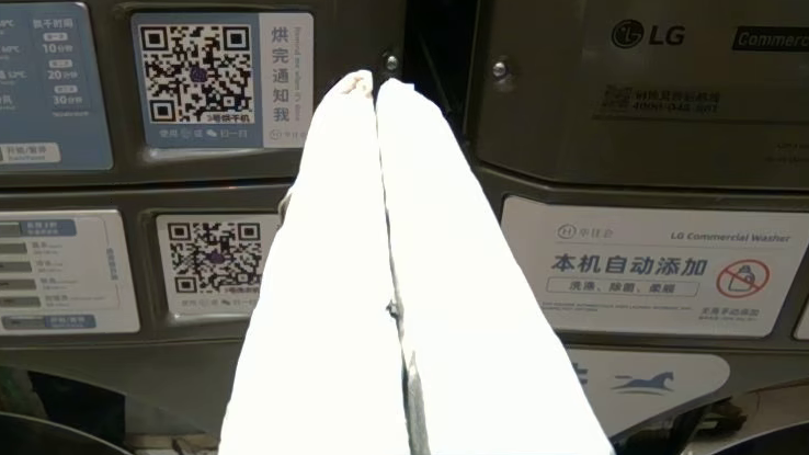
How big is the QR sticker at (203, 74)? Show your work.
Actual size ≈ 6.2 cm
Edge pixels: (144, 74), (252, 74)
Size in pixels = 252 − 144 = 108 px
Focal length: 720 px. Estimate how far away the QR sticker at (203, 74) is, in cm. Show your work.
Depth = focal length × actual size / size in pixels = 720 × 6.2 / 108 = 41.3 cm
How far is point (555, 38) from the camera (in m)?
0.403
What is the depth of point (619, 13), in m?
0.386
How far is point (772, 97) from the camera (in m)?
0.401
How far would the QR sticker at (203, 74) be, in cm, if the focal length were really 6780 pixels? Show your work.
Depth = focal length × actual size / size in pixels = 6780 × 6.2 / 108 = 389.2 cm
